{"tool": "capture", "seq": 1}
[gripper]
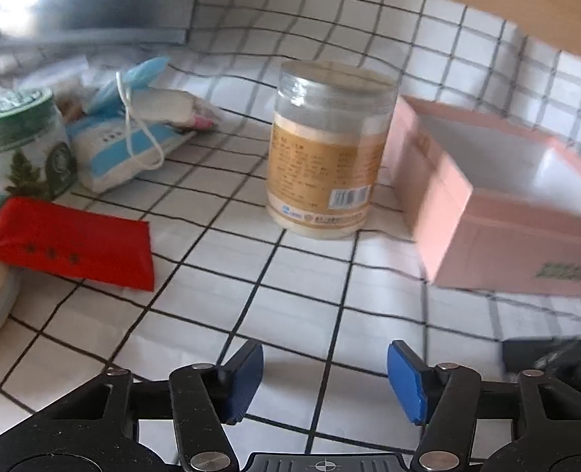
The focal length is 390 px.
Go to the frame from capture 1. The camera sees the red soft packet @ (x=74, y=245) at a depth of 19.5 centimeters.
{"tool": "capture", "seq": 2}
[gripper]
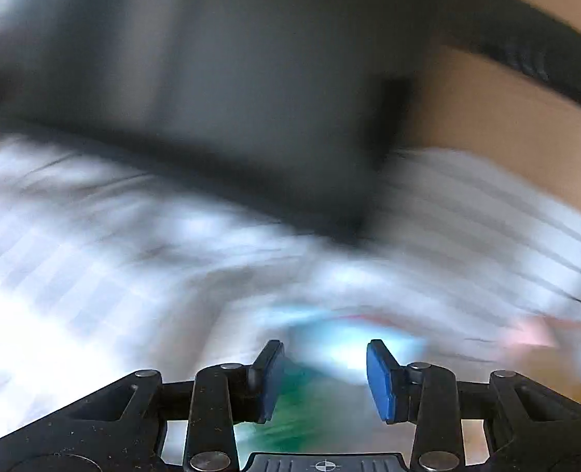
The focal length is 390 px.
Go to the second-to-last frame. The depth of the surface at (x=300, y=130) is 23.1 centimeters.
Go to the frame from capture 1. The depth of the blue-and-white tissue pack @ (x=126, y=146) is 27.4 centimeters.
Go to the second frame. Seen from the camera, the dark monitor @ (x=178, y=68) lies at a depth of 33.6 centimeters.
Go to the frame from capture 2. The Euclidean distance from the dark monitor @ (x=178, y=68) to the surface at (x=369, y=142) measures 19.4 centimeters.
